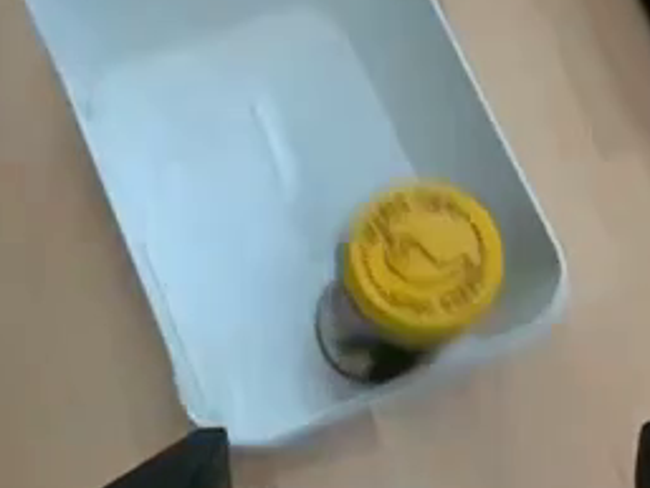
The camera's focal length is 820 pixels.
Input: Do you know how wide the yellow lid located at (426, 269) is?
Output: 0.048 metres
